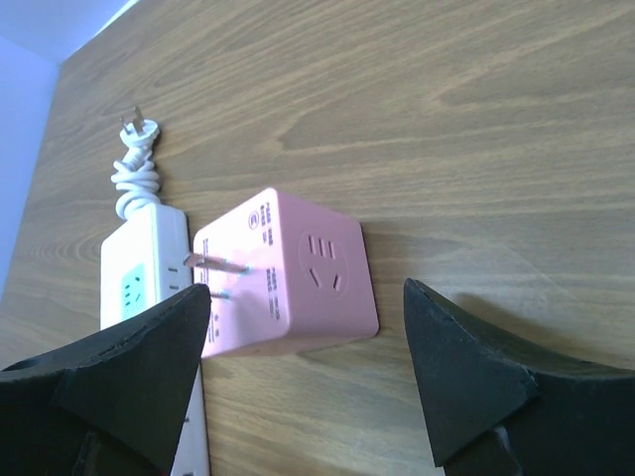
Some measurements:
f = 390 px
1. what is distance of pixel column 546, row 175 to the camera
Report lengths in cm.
It's about 14.9cm away.
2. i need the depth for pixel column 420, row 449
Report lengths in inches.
Roughly 6.2in from the viewpoint.
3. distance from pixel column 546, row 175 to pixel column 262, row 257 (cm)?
Around 11.3cm.
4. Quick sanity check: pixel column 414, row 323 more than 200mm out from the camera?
no
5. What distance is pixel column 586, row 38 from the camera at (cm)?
15.0cm from the camera.
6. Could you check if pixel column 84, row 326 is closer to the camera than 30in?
yes
